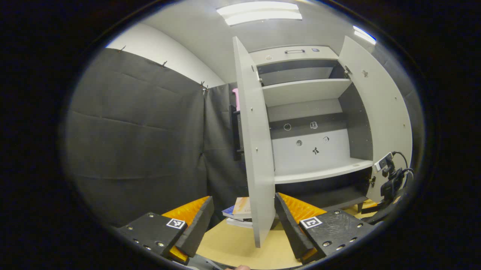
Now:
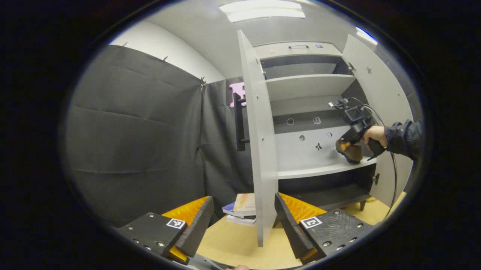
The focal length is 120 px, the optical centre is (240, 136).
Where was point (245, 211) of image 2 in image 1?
[244, 214]
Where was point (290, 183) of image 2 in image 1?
[287, 188]
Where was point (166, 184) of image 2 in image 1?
[168, 188]
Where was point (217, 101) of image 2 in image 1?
[220, 106]
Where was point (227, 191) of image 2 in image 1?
[229, 195]
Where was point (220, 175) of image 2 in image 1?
[221, 179]
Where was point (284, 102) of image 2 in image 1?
[281, 108]
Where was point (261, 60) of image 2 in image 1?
[258, 67]
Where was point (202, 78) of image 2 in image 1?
[202, 83]
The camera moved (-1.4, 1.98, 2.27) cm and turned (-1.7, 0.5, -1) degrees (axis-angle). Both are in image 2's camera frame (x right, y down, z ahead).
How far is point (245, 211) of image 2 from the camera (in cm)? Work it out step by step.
In image 1: (244, 214)
Lens distortion: too large to triangulate
Estimated depth ≈ 52.0 cm
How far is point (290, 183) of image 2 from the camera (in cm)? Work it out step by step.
In image 1: (287, 188)
Lens distortion: too large to triangulate
Estimated depth ≈ 60.8 cm
